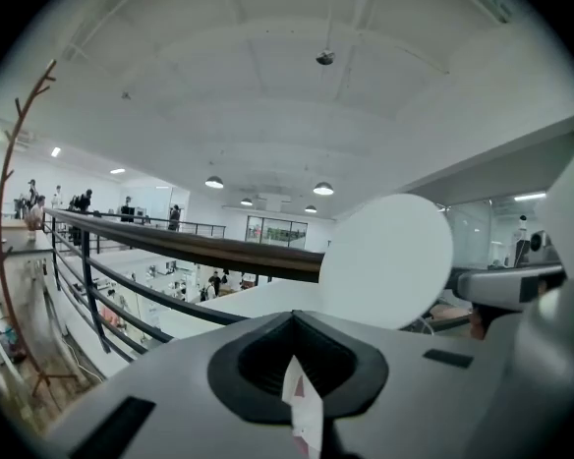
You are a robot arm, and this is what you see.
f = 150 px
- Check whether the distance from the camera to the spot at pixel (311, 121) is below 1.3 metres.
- no
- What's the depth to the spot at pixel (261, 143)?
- About 3.65 metres.
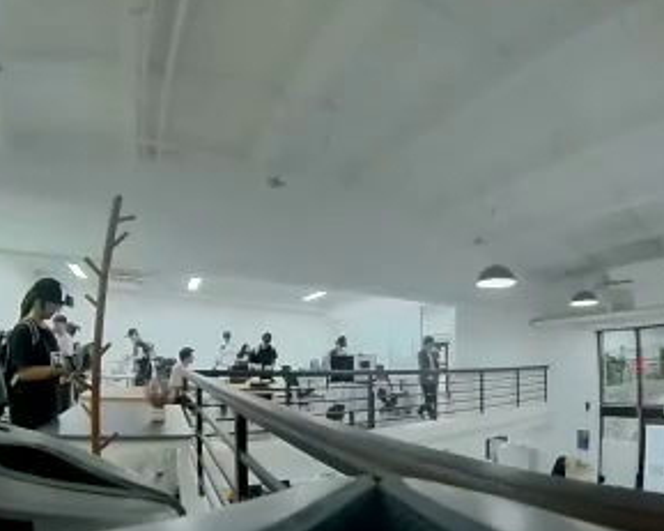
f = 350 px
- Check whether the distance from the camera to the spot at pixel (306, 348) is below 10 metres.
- yes
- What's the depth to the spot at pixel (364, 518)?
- About 0.08 metres.
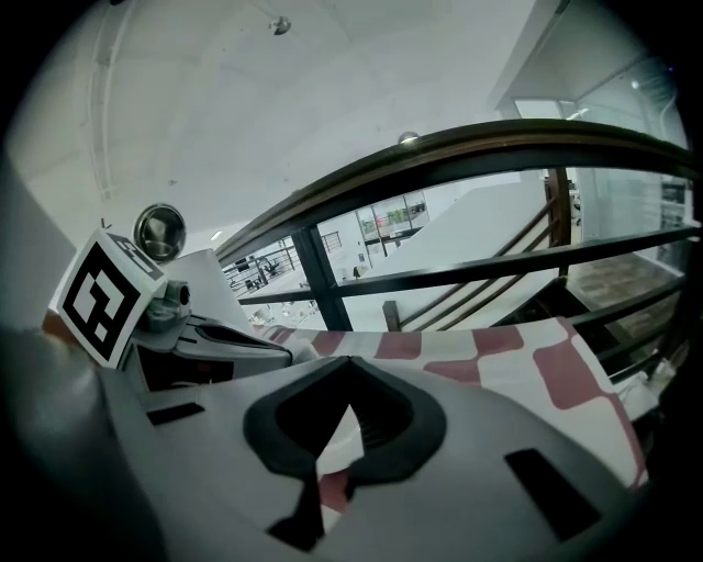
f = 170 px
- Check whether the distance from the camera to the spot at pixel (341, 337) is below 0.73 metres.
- yes
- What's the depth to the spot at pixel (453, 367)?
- About 0.17 metres.
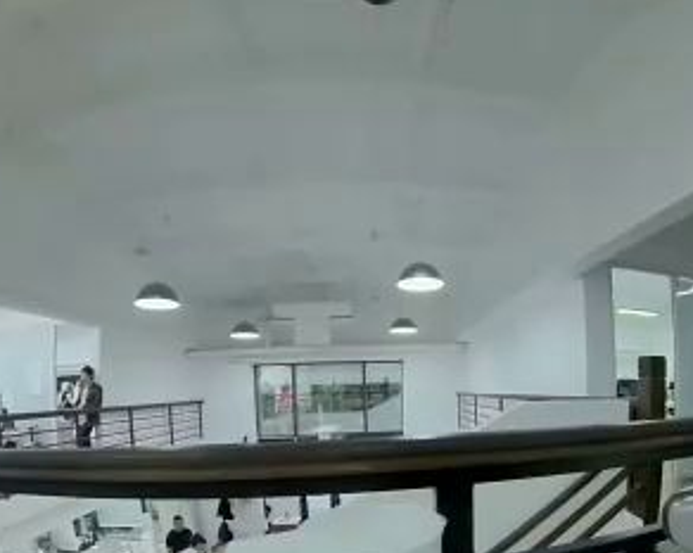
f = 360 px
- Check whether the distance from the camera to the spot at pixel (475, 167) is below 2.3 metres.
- no
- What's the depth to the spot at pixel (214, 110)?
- About 3.42 metres.
